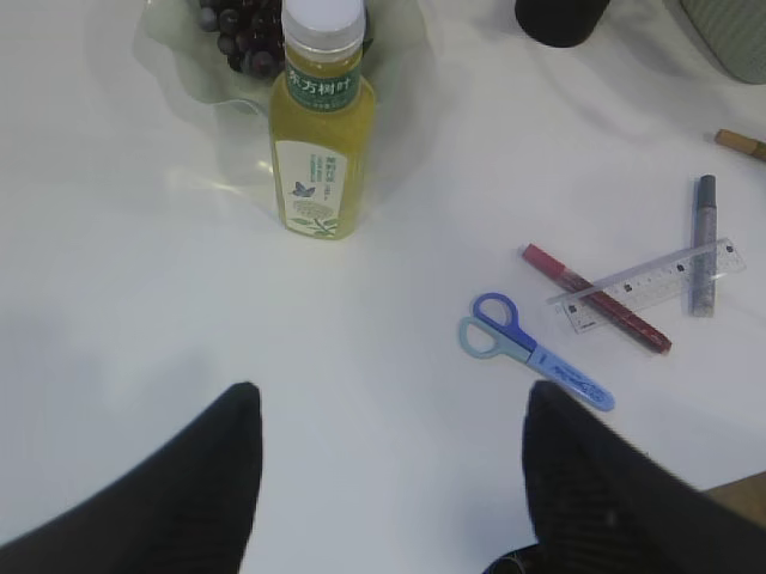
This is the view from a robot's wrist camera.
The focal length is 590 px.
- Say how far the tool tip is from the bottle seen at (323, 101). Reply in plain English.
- About 23.3 cm.
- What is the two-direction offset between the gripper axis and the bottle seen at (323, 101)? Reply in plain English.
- Move the gripper 3.6 cm to the left and 4.2 cm up.
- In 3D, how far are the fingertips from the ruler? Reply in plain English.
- About 40.8 cm from the ruler.
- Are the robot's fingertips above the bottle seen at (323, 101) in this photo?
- No.
